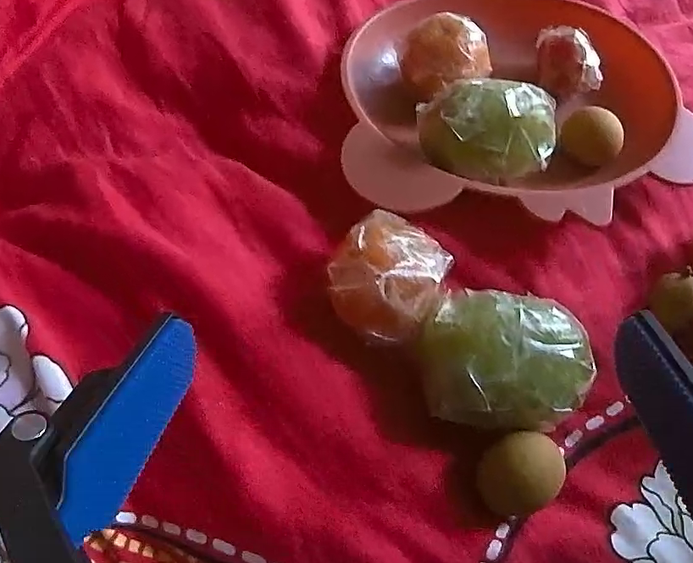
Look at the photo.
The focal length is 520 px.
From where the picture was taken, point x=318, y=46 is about 0.22 m away.
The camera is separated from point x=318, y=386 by 0.15 m.
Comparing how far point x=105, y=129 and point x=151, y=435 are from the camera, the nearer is point x=151, y=435.
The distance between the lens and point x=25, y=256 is 0.17 m.
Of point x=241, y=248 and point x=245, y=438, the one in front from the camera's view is point x=245, y=438.
